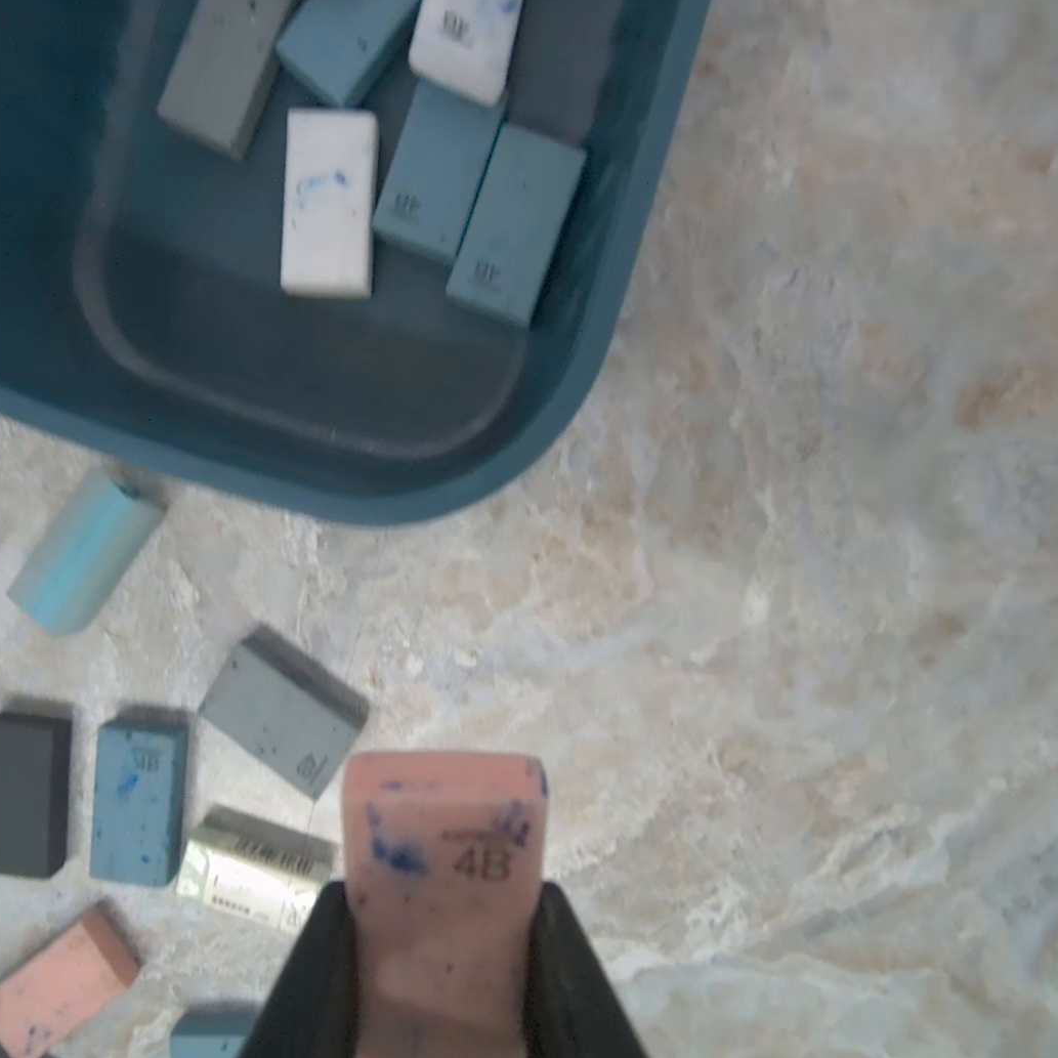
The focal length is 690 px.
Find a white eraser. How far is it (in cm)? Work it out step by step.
Pixel: (332, 137)
Edges: (284, 201), (373, 205)
Size in the image = √((373 − 284)² + (205 − 201)²) = 89 px
True size ≈ 2.4 cm
Distance from the camera = focal length × true size / size in the image = 690 × 2.4 / 89 = 18.6 cm
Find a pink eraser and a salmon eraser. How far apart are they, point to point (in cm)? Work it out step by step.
Pink eraser: pixel (441, 816), depth ≈ 8.2 cm
Salmon eraser: pixel (79, 974), depth ≈ 21.2 cm
Gap across the image ≈ 14.7 cm
Depth gap = 21.2 − 8.2 = 13.0 cm
Straight-line distance = √(gap across the image² + depth gap²) = √(14.7² + 13.0²) = 19.6 cm
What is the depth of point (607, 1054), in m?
0.064
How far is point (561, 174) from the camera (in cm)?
18.4
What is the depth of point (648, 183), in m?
0.133
